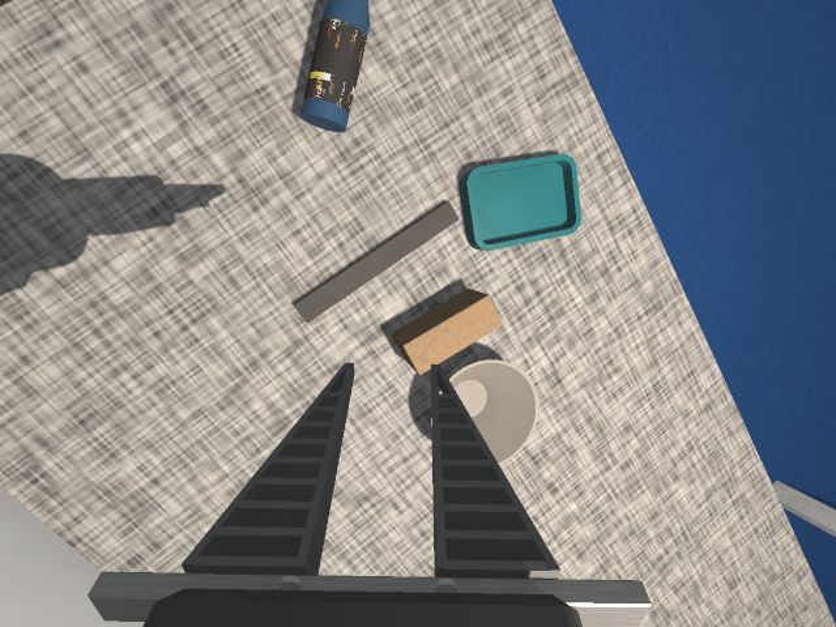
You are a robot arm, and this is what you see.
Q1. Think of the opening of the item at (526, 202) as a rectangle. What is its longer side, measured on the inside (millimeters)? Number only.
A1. 123

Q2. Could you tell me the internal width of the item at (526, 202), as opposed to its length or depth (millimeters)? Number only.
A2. 78

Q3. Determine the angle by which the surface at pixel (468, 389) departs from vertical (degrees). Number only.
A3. 90

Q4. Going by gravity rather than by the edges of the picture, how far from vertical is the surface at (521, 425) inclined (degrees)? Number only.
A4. 32

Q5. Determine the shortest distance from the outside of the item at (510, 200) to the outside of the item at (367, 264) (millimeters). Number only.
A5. 9

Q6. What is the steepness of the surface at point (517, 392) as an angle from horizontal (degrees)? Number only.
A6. 57

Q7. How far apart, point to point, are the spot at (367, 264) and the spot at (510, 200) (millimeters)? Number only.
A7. 183

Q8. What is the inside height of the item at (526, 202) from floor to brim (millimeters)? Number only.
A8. 18

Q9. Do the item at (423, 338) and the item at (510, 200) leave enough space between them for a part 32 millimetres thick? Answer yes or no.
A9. yes

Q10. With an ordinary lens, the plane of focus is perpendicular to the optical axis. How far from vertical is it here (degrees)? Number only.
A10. 72

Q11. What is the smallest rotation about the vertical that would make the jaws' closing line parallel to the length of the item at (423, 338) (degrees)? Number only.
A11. 29

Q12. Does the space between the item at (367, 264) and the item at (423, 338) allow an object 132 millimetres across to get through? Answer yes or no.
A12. no

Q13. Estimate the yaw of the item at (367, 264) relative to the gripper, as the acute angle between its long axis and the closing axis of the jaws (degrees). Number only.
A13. 34

